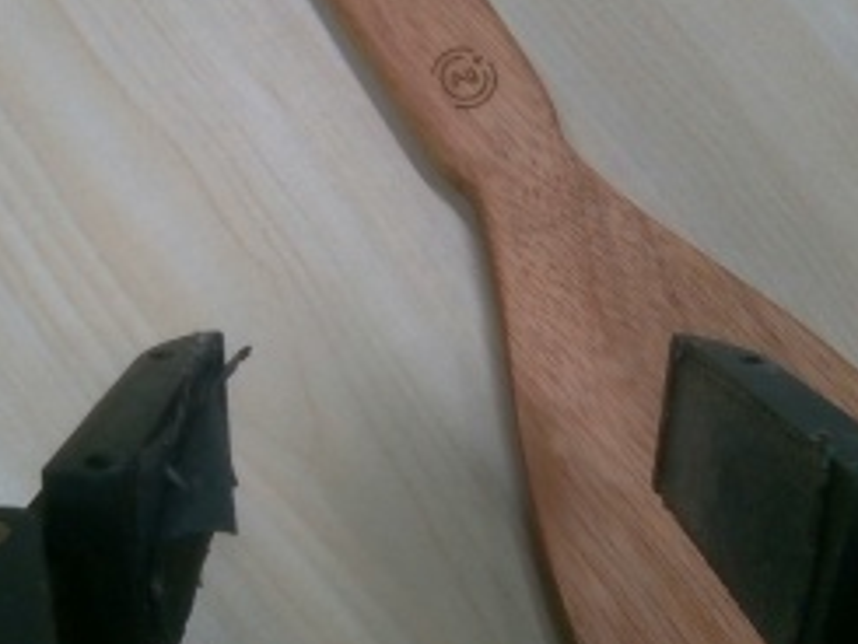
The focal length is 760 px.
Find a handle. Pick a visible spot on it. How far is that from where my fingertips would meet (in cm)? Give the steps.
Where the fingertips would meet: pixel (433, 376), depth ≈ 11.2 cm
Handle: pixel (432, 40), depth ≈ 14.0 cm
Ahead = object depth - fingertip depth = 14.0 - 11.2 = 2.8 cm
Right of the fingertips ≈ 0.2 cm
Down from the fingertips ≈ -6.0 cm
Straight-line distance = √(ahead² + right² + down²) = √(2.8² + 0.2² + (-6.0)²) = 6.6 cm
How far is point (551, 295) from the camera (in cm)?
13.4
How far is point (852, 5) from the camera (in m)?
0.154
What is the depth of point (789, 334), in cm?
14.1
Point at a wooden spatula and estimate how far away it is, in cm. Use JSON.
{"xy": [607, 288], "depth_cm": 13.5}
